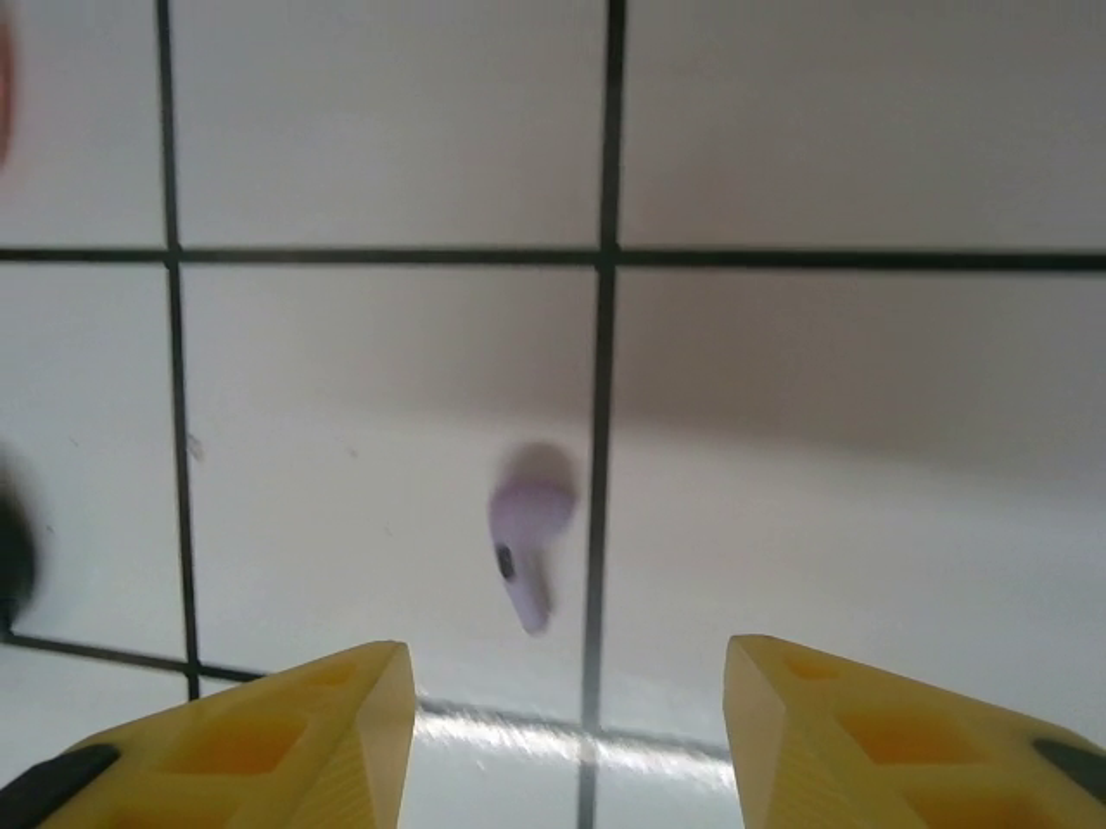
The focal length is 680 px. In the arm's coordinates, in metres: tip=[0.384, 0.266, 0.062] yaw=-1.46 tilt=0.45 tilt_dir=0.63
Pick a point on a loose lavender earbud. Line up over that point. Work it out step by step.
Loose lavender earbud: at (527, 556)
Spot straight below the gripper: (619, 570)
Gap right in the picture: about -0.020 m
Gap up in the picture: about 0.002 m
Picture right, in the arm's axes = (cos(yaw), sin(yaw)) = (cos(-1.46), sin(-1.46)) = (0.111, -0.994)
Picture up, in the arm's axes = (-sin(yaw), cos(yaw)) = (0.994, 0.111)
Move = gap right * picture right + gap up * picture up = -0.020 * (0.111, -0.994) + 0.002 * (0.994, 0.111) = (0.000, 0.020) m
New position = tip + move = (0.384, 0.266) + (0.000, 0.020) = (0.384, 0.286) m
Distance to move = sqrt(0.000^2 + 0.020^2) = 0.02000 m
Lined up before moving (within 0.02 m)? 0.02000 >= 0.02, so no
